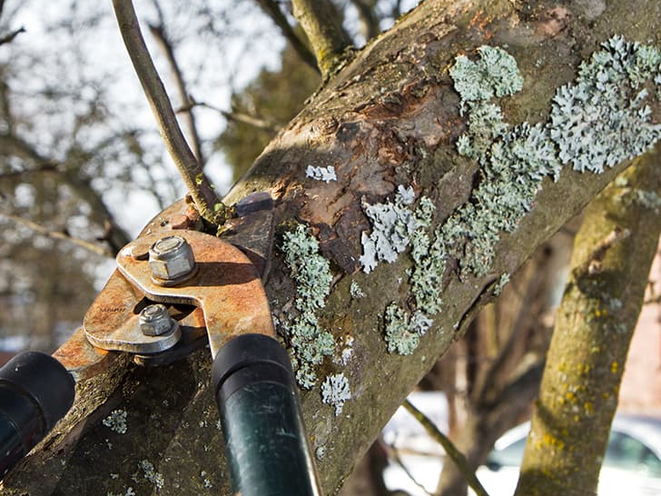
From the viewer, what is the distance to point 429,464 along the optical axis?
8.80 metres

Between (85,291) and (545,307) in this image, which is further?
(85,291)

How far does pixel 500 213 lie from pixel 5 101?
14.8 ft

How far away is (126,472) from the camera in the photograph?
0.94m

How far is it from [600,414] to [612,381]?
3.3 inches

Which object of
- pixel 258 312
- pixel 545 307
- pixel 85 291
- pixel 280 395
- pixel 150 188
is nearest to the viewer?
pixel 280 395

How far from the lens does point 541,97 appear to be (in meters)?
1.22

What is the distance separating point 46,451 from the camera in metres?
0.95

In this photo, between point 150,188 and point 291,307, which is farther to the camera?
point 150,188

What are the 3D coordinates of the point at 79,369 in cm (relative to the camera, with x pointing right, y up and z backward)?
(-30, -14, -103)

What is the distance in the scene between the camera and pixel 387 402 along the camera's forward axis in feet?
3.79

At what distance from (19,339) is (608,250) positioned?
26.4 m

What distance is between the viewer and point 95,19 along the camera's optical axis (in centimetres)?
561

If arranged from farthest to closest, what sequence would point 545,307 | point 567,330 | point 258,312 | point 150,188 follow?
point 545,307, point 150,188, point 567,330, point 258,312

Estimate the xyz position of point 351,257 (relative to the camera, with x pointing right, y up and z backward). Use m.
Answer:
(0.03, -0.01, -1.10)

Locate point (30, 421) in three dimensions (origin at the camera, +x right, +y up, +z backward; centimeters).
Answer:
(-31, -18, -90)

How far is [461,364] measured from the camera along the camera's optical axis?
794cm

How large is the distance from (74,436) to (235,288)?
0.79 feet

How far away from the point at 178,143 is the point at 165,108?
0.05m

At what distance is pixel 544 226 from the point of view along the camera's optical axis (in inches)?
50.4

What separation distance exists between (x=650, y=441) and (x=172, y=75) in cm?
573

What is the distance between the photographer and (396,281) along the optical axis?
3.69 ft

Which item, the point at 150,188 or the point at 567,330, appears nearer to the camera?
the point at 567,330
